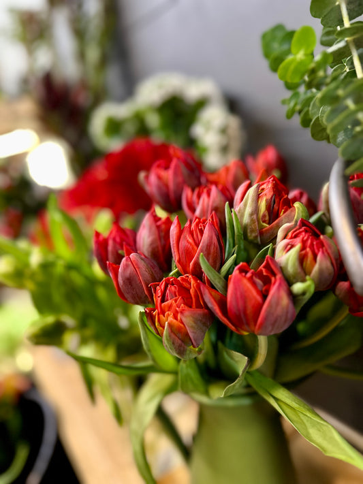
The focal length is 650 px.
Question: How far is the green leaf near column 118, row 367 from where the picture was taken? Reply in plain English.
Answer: That's 531 mm.

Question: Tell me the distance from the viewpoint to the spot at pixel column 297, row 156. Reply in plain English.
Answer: Depth: 759 mm.

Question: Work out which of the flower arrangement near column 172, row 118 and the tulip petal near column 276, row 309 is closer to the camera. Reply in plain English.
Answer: I'd say the tulip petal.

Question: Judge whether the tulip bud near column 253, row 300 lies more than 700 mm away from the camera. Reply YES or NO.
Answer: NO.

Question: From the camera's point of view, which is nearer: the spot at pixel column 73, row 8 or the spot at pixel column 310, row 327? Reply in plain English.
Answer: Going with the spot at pixel column 310, row 327.

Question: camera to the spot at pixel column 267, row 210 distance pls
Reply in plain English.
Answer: It's roughly 460 mm from the lens.

